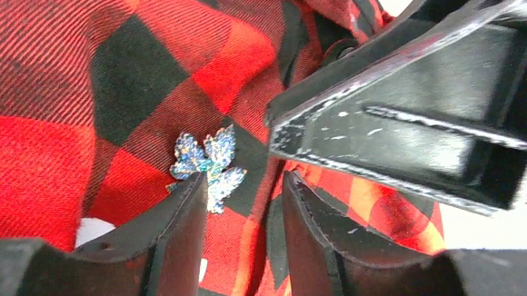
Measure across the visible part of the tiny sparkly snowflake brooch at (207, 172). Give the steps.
Real size: about 3.3 cm
Opposite edges: (203, 142), (214, 212)
Size in the image = sqrt((214 - 203)^2 + (212 - 142)^2) = 71 px
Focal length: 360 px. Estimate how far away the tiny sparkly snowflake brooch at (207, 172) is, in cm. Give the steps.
Depth = focal length * real size / size in the image = 360 * 3.3 / 71 = 16.7 cm
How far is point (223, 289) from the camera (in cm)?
16.2
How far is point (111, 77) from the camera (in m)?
0.109
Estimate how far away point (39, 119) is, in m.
0.084
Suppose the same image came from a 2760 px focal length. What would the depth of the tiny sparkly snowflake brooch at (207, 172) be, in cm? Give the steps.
Depth = focal length * real size / size in the image = 2760 * 3.3 / 71 = 128.3 cm
